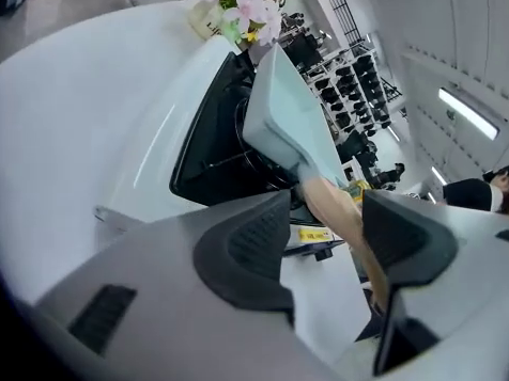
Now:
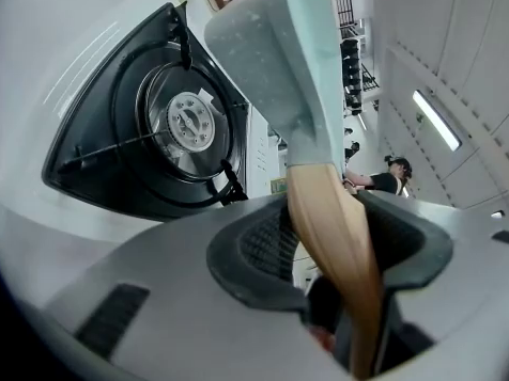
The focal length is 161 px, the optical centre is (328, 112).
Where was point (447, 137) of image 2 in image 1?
[483, 127]
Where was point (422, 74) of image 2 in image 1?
[442, 70]
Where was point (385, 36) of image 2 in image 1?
[395, 44]
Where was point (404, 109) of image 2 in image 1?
[433, 110]
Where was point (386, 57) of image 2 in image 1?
[402, 63]
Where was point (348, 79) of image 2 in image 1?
[370, 94]
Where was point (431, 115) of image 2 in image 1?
[462, 109]
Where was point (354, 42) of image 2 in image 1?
[367, 57]
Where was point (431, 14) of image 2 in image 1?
[433, 11]
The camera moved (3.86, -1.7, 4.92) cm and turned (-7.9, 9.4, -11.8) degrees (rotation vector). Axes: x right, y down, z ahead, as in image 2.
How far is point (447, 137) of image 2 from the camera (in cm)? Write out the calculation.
In image 1: (483, 127)
Lens distortion: too large to triangulate
Estimated depth ≈ 199.8 cm
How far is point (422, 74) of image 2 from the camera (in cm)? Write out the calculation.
In image 1: (442, 70)
Lens distortion: too large to triangulate
Estimated depth ≈ 248.1 cm
